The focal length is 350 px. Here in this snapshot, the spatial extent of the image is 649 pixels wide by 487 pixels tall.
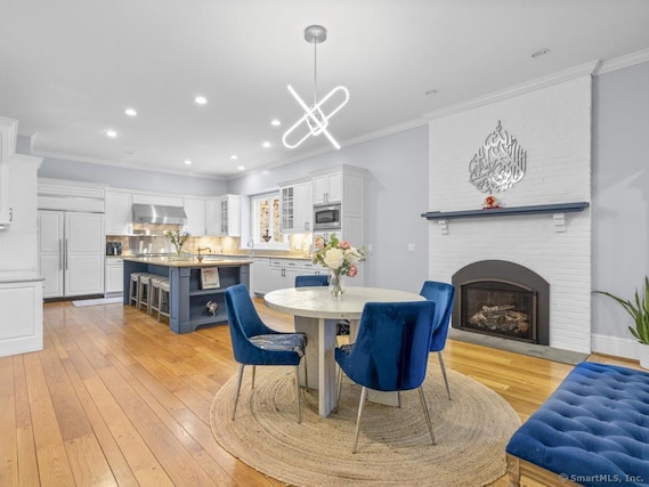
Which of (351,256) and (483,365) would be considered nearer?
(351,256)

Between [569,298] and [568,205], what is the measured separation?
0.98 meters

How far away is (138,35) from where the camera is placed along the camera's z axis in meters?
3.00

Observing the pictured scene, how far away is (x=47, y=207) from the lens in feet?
21.4

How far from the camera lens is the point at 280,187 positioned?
7275 millimetres

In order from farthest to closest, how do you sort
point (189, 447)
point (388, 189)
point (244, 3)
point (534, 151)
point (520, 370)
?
1. point (388, 189)
2. point (534, 151)
3. point (520, 370)
4. point (244, 3)
5. point (189, 447)

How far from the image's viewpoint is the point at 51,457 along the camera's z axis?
188 cm

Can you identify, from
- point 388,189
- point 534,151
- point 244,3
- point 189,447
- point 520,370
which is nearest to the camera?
point 189,447

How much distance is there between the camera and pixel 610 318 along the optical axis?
3.67 meters

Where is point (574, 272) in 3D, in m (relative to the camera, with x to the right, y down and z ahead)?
(2.62, 0.30, 3.79)

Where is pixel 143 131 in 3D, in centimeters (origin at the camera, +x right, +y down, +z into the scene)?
(-290, -178, 555)

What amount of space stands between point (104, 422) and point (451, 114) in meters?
4.87

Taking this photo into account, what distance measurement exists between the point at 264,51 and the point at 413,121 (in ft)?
8.62

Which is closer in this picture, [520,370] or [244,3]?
[244,3]

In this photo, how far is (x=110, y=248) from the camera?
294 inches

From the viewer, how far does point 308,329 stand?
280 cm

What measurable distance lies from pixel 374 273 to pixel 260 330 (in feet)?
10.5

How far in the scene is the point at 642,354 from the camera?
3.34 metres

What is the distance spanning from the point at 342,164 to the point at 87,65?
11.3 feet

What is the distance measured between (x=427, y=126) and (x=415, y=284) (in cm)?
227

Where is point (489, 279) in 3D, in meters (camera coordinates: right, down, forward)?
(2.02, 0.45, 4.38)

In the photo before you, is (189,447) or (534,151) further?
(534,151)

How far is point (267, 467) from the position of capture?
185cm
